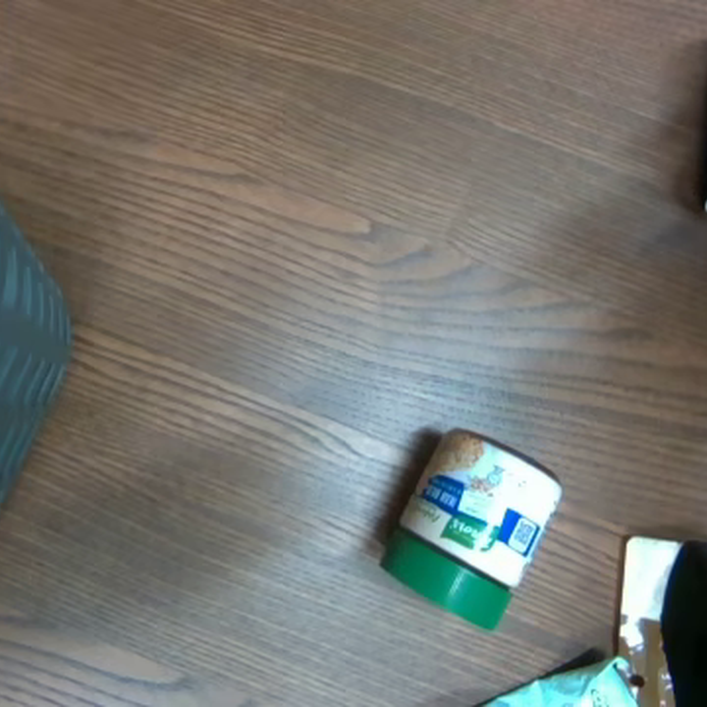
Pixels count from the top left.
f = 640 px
Grasp planning: width of the jar?
Options: 6 cm | 12 cm
Answer: 6 cm
What is the distance between the camera and the jar?
Options: 31 cm | 7 cm | 15 cm
Answer: 31 cm
